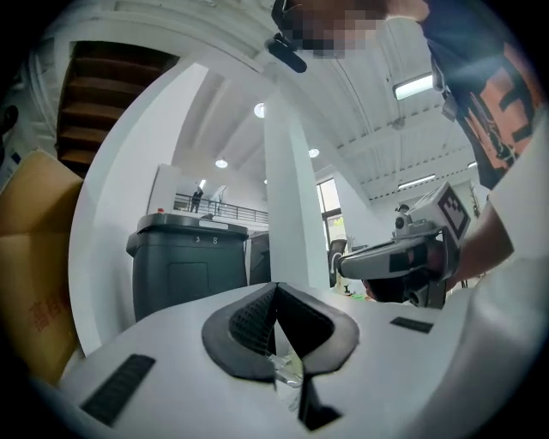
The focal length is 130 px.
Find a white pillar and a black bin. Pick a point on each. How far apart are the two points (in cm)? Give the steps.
White pillar: at (296, 235), depth: about 59.7 cm
Black bin: at (185, 258), depth: about 43.7 cm
Difference in the image plane: about 45.6 cm
Depth difference = 59.7 - 43.7 = 16.0 cm
Straight-line distance = sqrt(difference in the image plane^2 + depth difference^2) = sqrt(45.6^2 + 16.0^2) = 48.3 cm
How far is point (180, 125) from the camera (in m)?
1.61
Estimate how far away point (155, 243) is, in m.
0.37
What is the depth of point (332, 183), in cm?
518.1
